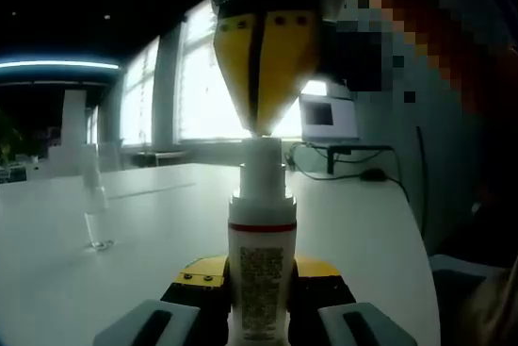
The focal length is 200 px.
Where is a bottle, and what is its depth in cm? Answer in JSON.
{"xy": [261, 206], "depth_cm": 7.4}
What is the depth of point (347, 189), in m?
0.480
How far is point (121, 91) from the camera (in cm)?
343.3
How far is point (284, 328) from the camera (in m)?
0.081
